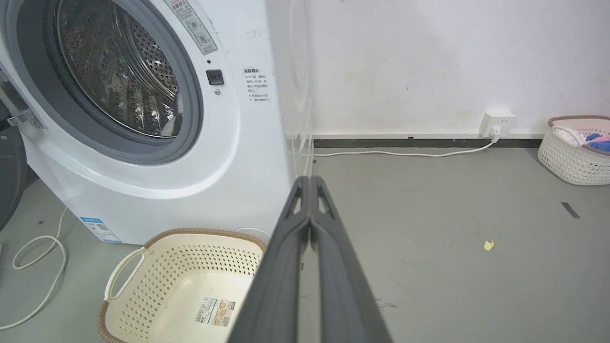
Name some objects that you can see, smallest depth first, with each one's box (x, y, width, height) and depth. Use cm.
- beige plastic laundry basket: [97, 229, 168, 114]; 57.9 cm
- white washing machine: [0, 0, 313, 244]; 58.1 cm
- white power socket: [478, 111, 38, 27]; 82.4 cm
- white power cord: [314, 127, 187, 30]; 84.3 cm

